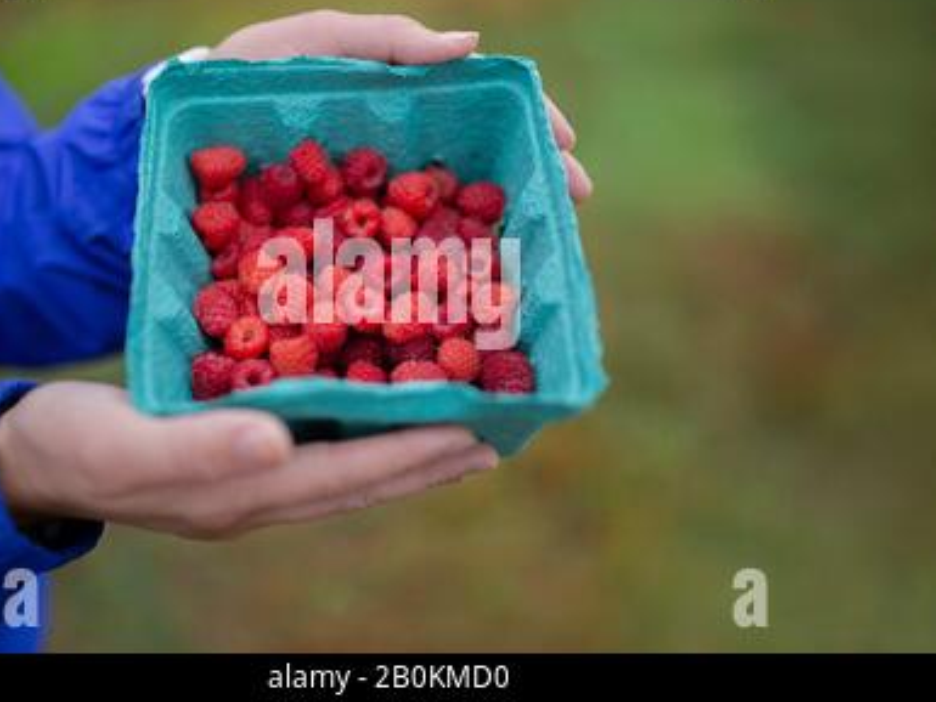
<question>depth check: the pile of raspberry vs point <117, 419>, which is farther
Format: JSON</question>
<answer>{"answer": "pile of raspberry"}</answer>
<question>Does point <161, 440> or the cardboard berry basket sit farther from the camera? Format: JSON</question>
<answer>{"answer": "cardboard berry basket"}</answer>
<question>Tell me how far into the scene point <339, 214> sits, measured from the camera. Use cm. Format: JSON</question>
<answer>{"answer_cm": 52.4}</answer>
